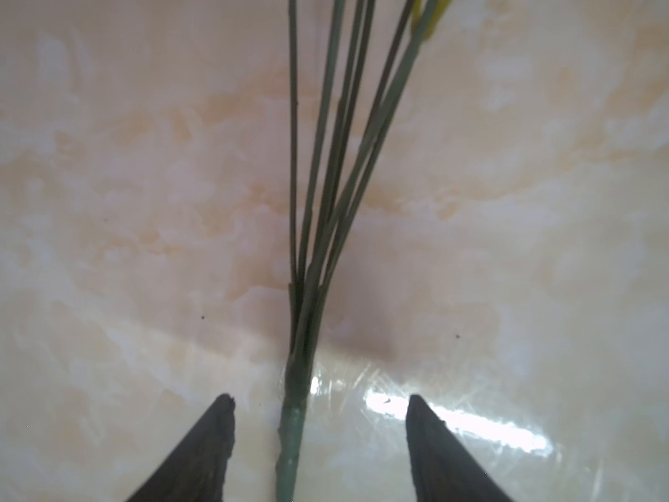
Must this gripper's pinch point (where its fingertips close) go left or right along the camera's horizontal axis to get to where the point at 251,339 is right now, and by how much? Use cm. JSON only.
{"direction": "left", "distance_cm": 2.6}

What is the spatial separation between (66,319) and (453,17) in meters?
0.175

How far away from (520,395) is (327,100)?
0.116 m

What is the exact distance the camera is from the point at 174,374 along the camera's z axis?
0.370 ft

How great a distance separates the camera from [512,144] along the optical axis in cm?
8.8

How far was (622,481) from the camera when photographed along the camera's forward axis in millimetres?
109

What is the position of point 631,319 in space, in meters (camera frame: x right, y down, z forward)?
(0.095, 0.021, 0.097)

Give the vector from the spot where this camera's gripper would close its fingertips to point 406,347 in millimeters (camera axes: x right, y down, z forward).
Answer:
(33, -18, 10)

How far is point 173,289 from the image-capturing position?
0.105m

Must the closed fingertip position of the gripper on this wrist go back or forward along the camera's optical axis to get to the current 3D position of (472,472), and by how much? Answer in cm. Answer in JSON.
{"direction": "back", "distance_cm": 3.0}

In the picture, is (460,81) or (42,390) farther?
(42,390)

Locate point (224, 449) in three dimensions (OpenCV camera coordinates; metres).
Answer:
(-0.034, 0.057, 0.083)

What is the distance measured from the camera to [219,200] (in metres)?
0.097

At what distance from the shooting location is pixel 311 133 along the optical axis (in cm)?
9.1

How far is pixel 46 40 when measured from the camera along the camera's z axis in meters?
0.090

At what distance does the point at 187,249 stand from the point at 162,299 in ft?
0.074

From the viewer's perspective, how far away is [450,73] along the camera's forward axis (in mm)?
86

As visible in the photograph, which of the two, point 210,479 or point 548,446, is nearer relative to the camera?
point 210,479

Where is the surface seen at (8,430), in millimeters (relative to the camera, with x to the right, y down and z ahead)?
(-159, 82, 126)

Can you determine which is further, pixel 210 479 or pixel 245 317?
pixel 245 317

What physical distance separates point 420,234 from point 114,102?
0.373 ft

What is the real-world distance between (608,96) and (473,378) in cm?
9.0

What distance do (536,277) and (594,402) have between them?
4.8cm

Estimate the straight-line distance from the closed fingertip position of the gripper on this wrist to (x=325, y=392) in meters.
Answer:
0.016

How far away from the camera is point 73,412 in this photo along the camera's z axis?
0.121m
